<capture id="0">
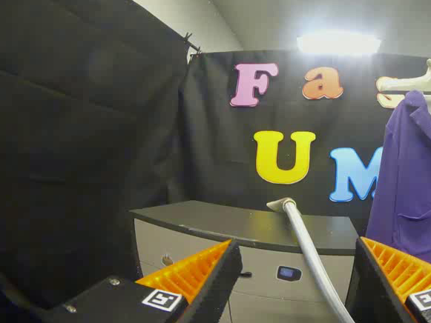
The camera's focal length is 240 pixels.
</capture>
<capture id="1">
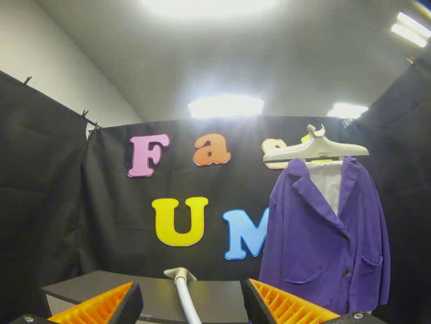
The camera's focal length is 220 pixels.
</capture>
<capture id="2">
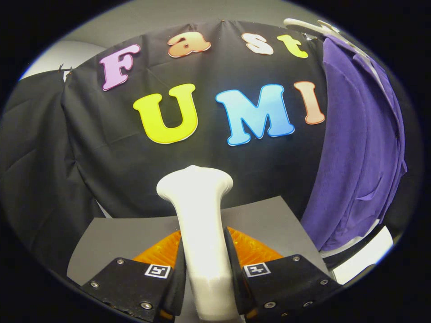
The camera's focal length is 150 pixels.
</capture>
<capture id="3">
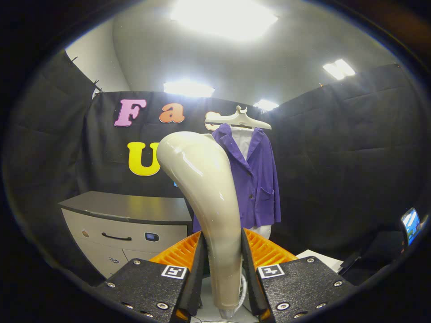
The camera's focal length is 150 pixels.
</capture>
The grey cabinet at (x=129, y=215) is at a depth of 16.0 inches.
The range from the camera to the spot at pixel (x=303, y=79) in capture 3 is 81.5 inches.
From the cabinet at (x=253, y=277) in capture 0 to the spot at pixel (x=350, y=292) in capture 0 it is 7.7 inches.
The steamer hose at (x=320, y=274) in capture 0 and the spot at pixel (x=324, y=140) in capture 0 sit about 38.2 inches from each other.
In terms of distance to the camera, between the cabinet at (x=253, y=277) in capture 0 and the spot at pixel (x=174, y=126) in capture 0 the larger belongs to the spot at pixel (x=174, y=126) in capture 0.
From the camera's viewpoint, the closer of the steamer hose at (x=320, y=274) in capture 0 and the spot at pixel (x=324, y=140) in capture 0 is the steamer hose at (x=320, y=274) in capture 0.
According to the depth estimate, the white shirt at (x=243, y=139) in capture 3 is 29.8 inches from the camera.
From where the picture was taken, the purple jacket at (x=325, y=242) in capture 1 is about 20.8 inches away.
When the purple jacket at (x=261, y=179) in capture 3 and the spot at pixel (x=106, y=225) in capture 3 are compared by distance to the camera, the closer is the spot at pixel (x=106, y=225) in capture 3.
